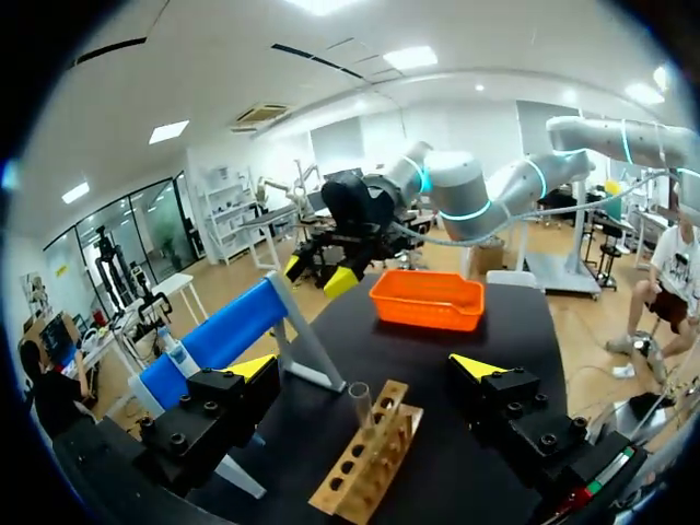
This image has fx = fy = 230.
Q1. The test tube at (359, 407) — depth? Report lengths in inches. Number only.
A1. 8.7

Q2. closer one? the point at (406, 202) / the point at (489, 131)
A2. point at (406, 202)

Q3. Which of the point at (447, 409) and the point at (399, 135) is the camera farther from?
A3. point at (399, 135)

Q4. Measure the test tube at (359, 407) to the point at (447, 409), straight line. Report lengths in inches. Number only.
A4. 9.5

